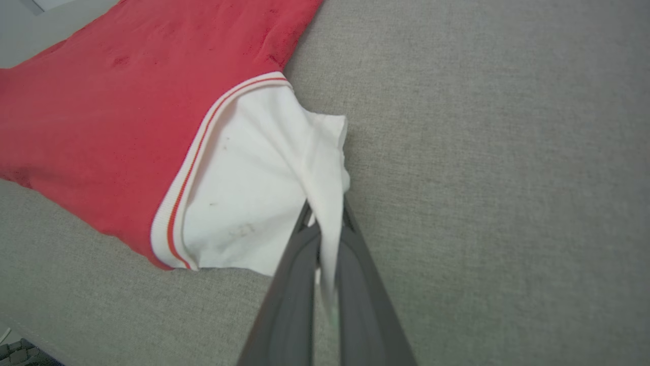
Query: I'd like to know the distance between pixel <376, 131> and pixel <128, 82>. Answer in cm. A rough figure will do.
Result: roughly 23 cm
Query: Can you tell me whether pixel <128, 82> or pixel <501, 163> is closer to the camera?
Result: pixel <501, 163>
Query: What distance is there between pixel <595, 234> and pixel <462, 328> in cm? A rough figure will do.
Result: roughly 9 cm
Query: Measure pixel <221, 180> to pixel <86, 63>, straight line. Answer in cm. A rough figure will do.
Result: roughly 26 cm
Query: camera to pixel <595, 234> distance pls
Answer in cm. A rough figure will do.
Result: roughly 13 cm
Query: What is the distance between the camera and pixel <462, 328> in cm? A rough figure will do.
Result: roughly 12 cm
